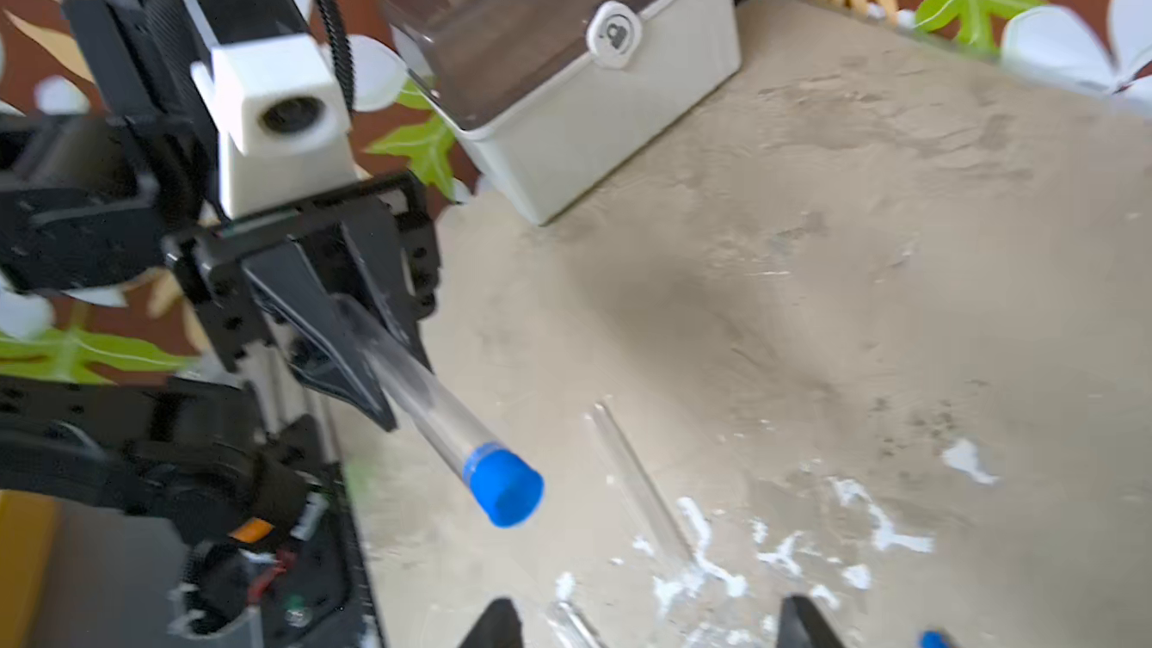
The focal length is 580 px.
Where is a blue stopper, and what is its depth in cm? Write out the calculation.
Pixel: (507, 486)
Edges: (481, 448), (528, 516)
Size in the image = sqrt((528 - 481)^2 + (516 - 448)^2) = 83 px
True size: about 2.1 cm
Distance = focal length * true size / size in the image = 580 * 2.1 / 83 = 14.7 cm
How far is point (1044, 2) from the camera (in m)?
0.531
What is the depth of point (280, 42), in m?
0.187
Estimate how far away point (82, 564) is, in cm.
53.9
